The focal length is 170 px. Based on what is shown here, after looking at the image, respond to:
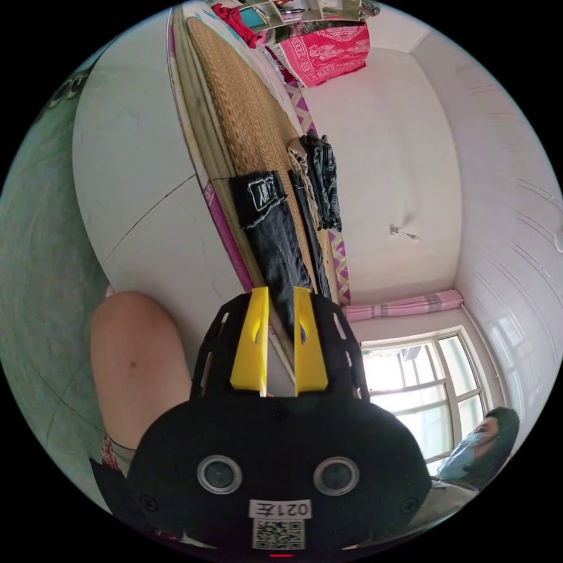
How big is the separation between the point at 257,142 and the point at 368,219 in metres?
2.17

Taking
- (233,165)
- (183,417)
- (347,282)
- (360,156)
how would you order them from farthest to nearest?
(347,282) > (360,156) > (233,165) > (183,417)

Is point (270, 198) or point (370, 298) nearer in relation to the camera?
point (270, 198)

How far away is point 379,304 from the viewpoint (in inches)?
92.94

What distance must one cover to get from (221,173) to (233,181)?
0.049 feet

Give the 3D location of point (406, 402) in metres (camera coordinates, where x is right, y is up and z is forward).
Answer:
(1.488, -1.382, 1.335)

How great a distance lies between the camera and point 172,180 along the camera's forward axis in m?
0.13

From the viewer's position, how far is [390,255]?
6.883ft

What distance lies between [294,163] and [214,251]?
1.597 feet

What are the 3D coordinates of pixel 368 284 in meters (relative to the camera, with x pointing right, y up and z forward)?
(1.382, 0.024, 2.457)

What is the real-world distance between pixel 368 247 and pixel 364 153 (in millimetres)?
1264

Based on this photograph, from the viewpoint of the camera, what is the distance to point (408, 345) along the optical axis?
1894 mm

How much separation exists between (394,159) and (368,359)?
8.653 ft

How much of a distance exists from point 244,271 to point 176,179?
5.15 inches

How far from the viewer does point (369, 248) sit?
2.14m

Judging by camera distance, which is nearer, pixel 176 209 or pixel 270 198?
pixel 176 209

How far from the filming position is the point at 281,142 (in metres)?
0.39

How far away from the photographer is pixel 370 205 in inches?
70.80

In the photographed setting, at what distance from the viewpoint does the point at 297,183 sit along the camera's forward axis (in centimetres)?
40.4

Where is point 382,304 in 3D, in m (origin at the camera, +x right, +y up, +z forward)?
(1.604, -0.285, 2.349)

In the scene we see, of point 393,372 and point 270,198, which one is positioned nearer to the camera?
point 270,198

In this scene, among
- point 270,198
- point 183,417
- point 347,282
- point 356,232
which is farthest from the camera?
point 347,282

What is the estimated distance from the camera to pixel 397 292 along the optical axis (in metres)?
2.37
